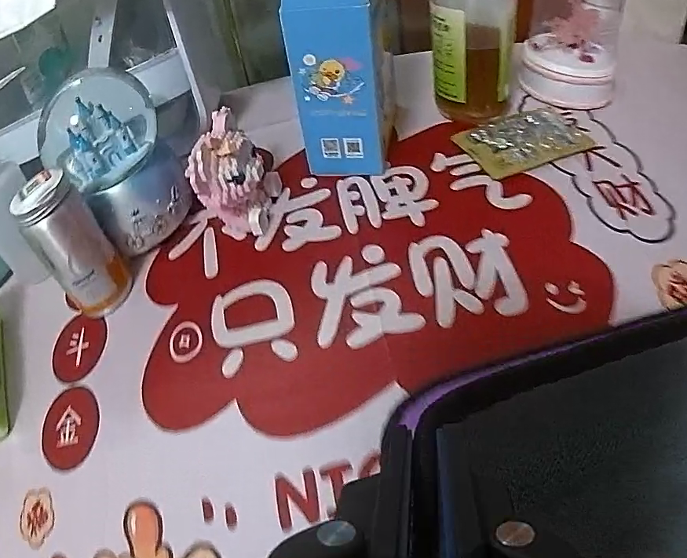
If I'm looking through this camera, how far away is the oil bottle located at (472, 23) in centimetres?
35.1 centimetres

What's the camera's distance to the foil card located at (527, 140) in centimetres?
39.2 centimetres

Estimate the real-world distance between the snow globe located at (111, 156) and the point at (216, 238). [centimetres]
11.2 centimetres

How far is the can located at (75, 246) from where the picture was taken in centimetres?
30.7 centimetres

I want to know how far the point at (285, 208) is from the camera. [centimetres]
39.1 centimetres

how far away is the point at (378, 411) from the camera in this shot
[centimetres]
26.6 centimetres

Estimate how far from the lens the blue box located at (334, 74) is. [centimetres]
32.9 centimetres

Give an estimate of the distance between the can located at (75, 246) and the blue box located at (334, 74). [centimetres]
22.1 centimetres

